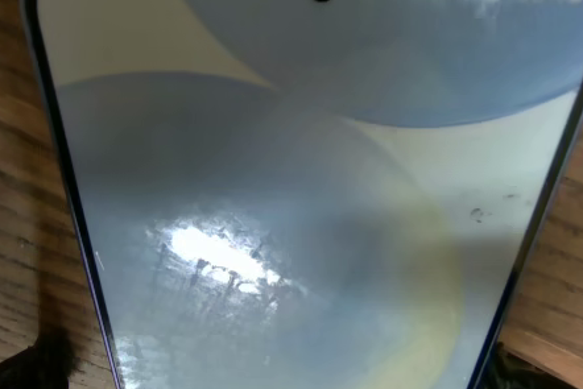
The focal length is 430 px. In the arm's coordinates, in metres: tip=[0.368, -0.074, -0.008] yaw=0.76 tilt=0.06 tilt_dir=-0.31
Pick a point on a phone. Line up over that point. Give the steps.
Phone: at (315, 125)
Spot straight below the gripper: (267, 365)
Gap right in the image ≈ 0.006 m
Gap up in the image ≈ 0.057 m
Image right, in the arm's axes = (cos(yaw), sin(yaw)) = (cos(0.76), sin(0.76)) = (0.725, 0.689)
Image up, in the arm's axes = (-sin(yaw), cos(yaw)) = (-0.689, 0.725)
Move = gap right · image right + gap up · image up = 0.006 · (0.725, 0.689) + 0.057 · (-0.689, 0.725) = (-0.035, 0.045) m
Goal = tip + move = (0.368, -0.074) + (-0.035, 0.045) = (0.333, -0.029) m
Length of the move = √((-0.035)² + 0.045²) = 0.057 m
Lined up already (within 0.02 m)? 0.057 ≥ 0.02, so no
